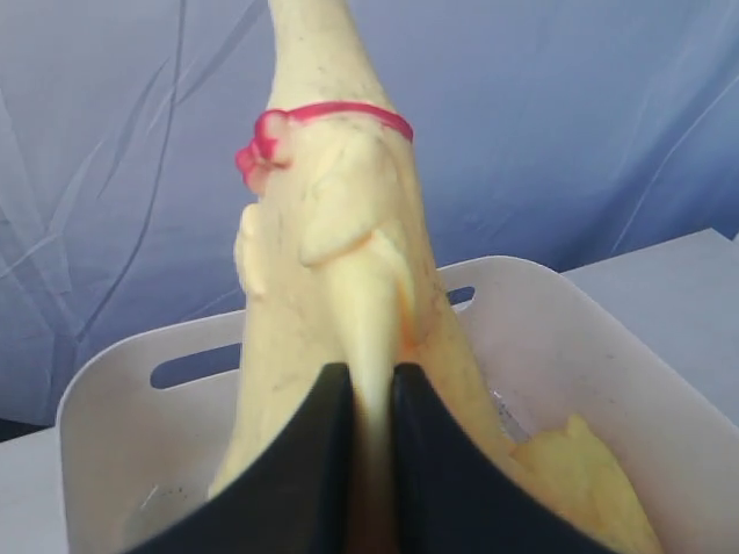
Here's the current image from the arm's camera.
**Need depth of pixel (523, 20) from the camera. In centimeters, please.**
The depth is 56.4 cm.

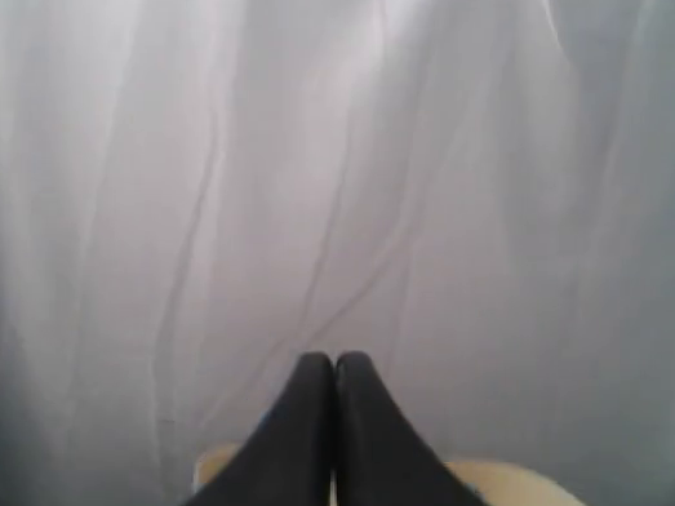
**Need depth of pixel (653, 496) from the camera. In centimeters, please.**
The depth is 98.6 cm.

